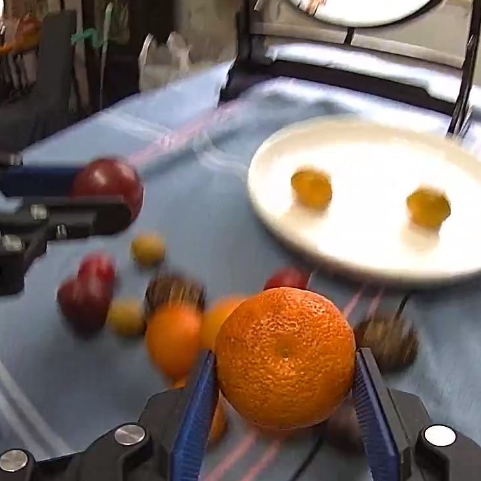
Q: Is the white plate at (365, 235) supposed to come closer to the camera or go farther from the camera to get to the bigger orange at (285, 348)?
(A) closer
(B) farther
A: A
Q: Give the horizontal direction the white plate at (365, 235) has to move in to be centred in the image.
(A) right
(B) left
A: B
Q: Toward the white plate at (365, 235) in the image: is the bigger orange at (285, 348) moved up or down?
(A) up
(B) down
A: A
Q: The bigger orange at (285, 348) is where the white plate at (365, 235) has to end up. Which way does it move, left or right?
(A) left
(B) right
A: A
